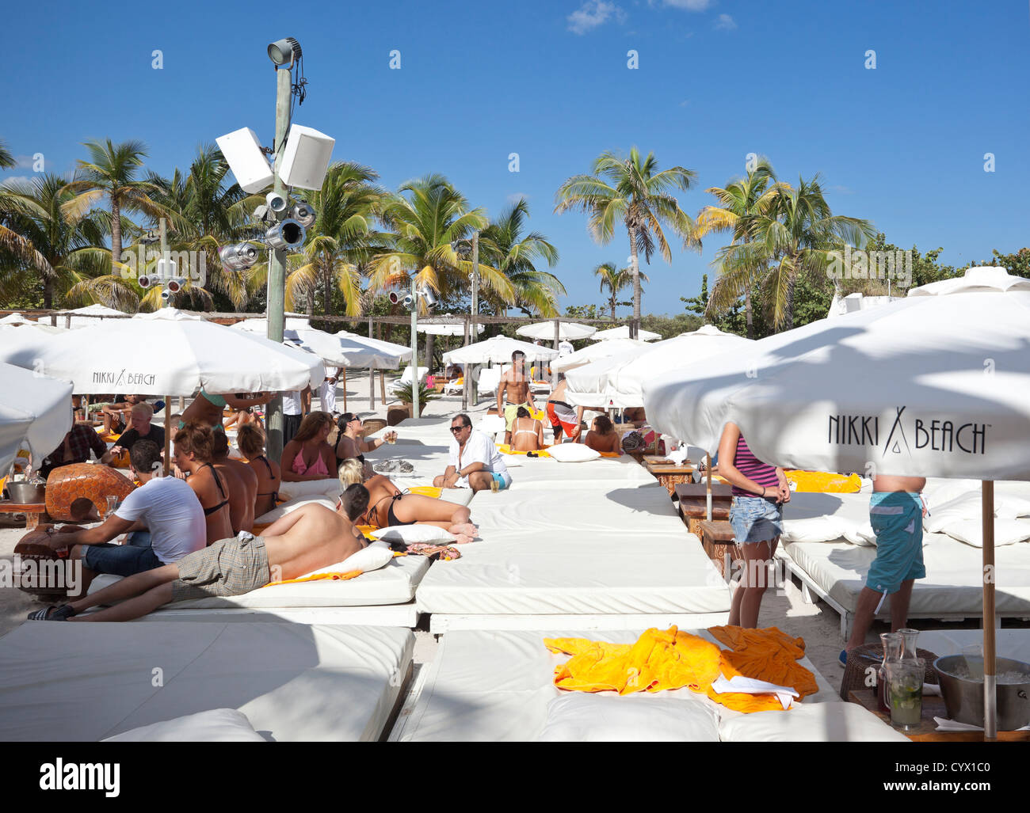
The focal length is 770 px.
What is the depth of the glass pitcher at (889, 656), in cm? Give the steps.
Edge pixels: (893, 633), (887, 710)
True size ~ 33.6 cm
Size in the image = sqrt((893 - 887)**2 + (710 - 633)**2) = 77 px
Distance = focal length * true size / size in the image = 770 * 33.6 / 77 = 336.0 cm
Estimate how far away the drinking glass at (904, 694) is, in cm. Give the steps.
Edge pixels: (903, 658), (903, 730)
True size ~ 29.9 cm
Size in the image = 730 - 658 = 72 px
Distance = focal length * true size / size in the image = 770 * 29.9 / 72 = 319.8 cm
